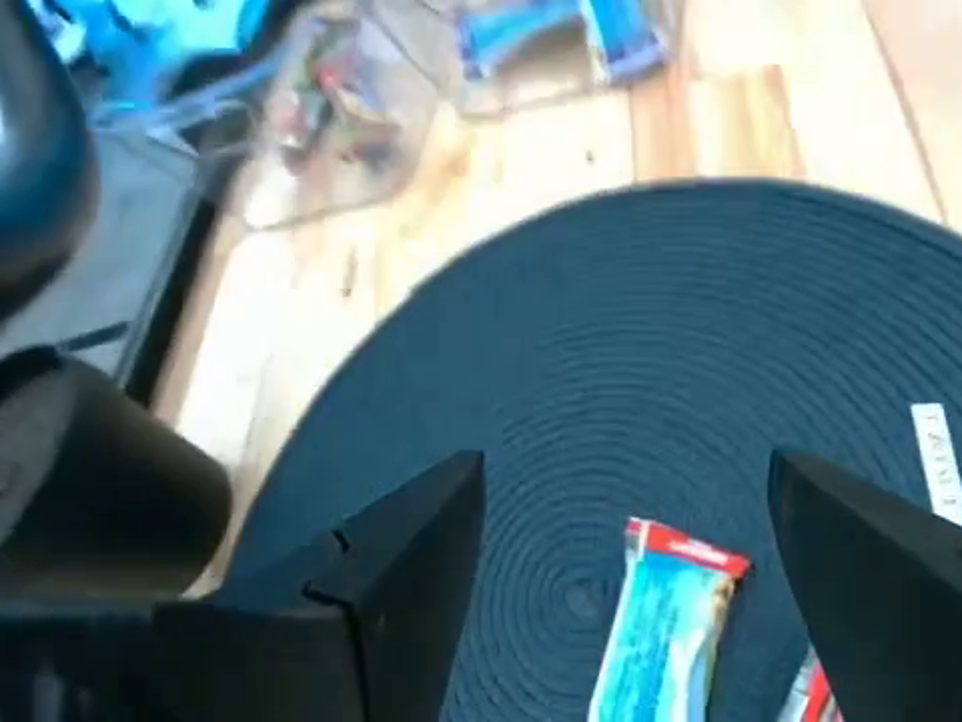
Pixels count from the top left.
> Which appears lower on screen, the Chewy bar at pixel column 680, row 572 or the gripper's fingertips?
The Chewy bar at pixel column 680, row 572 is lower in the 2D image.
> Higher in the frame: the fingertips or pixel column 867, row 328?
In the frame, pixel column 867, row 328 appears higher than the fingertips.
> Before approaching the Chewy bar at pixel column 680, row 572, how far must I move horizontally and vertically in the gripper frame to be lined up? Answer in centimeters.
To center the Chewy bar at pixel column 680, row 572 on the tool axis, the gripper moves 2.5 centimeters right and 8.1 centimeters down.
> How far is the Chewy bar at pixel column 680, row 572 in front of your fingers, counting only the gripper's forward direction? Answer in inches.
3.2 inches or so.
